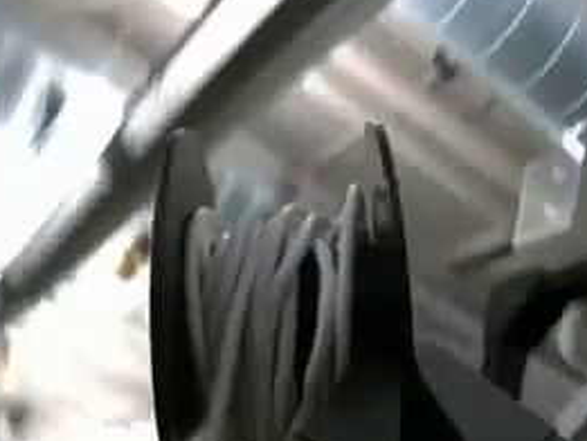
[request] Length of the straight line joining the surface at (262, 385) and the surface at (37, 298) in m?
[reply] 2.93
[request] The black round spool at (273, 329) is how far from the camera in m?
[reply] 0.11
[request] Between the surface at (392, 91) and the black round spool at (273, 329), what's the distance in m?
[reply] 2.34
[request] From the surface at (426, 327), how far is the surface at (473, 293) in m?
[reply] 0.31
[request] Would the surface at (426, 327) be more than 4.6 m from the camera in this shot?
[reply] no
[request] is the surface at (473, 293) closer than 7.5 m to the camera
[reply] yes
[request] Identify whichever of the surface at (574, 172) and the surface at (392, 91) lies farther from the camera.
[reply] surface at (392, 91)
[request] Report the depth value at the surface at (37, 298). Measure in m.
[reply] 2.86
